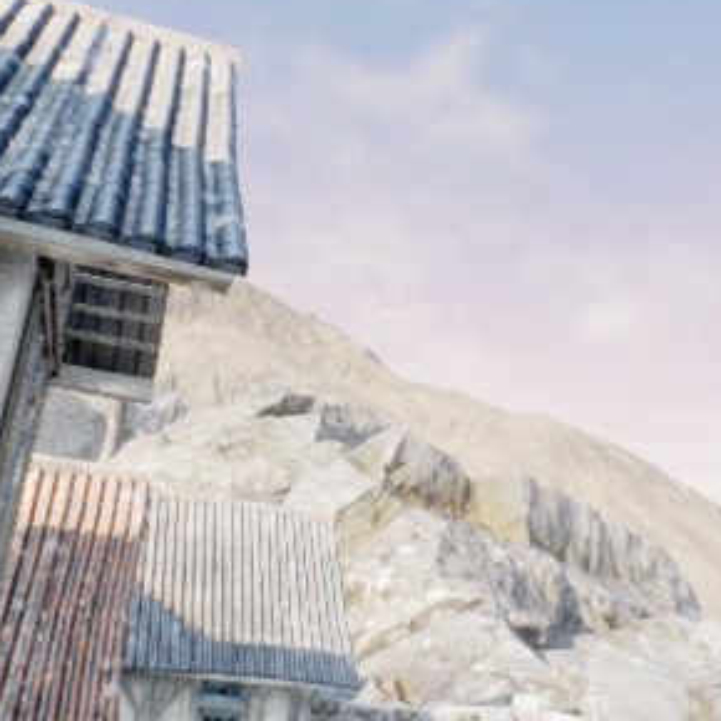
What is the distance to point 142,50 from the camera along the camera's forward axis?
691 cm

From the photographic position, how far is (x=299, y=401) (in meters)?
54.3

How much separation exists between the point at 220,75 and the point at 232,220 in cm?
285

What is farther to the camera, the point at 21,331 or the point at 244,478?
the point at 244,478

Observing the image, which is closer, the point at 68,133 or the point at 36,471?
the point at 68,133

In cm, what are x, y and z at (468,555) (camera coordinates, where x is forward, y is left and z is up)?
(3068, -392, -724)

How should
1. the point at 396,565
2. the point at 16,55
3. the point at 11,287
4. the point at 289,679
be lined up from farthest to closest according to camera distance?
the point at 396,565
the point at 289,679
the point at 16,55
the point at 11,287

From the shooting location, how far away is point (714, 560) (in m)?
74.6

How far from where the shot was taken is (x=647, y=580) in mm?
43554

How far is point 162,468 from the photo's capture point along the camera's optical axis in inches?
1834

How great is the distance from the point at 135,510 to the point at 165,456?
36616 millimetres

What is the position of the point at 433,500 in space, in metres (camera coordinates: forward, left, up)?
(40.15, -3.44, -6.83)

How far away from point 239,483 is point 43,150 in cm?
4093

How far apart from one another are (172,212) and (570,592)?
3318 centimetres

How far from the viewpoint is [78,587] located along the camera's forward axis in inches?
393

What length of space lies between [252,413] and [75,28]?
44.1 metres

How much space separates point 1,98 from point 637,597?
3783cm

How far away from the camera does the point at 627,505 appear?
81.9m

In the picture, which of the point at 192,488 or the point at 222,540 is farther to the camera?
the point at 192,488

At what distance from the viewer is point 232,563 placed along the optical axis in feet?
50.8

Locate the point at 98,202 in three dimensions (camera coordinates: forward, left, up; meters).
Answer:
(4.51, 1.55, 0.93)

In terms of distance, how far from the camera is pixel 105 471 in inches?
451

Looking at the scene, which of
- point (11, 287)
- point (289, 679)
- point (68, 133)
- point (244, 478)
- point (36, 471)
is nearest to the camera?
point (11, 287)
